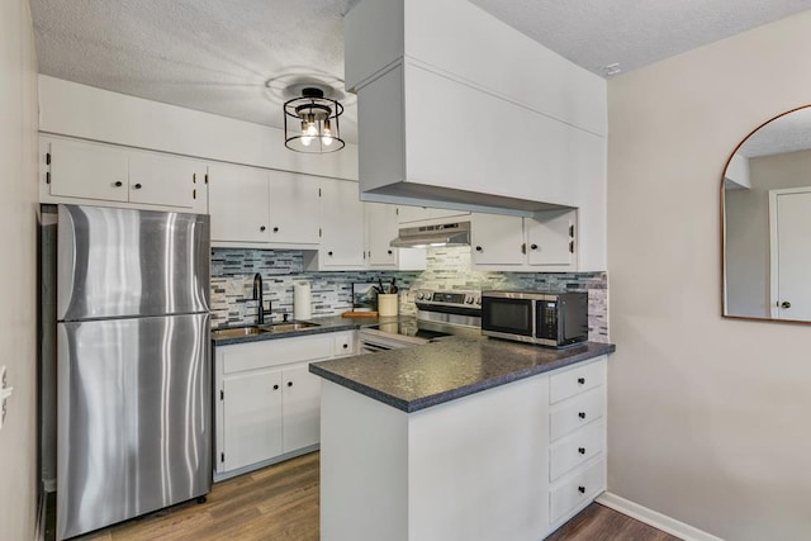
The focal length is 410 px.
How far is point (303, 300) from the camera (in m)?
3.516
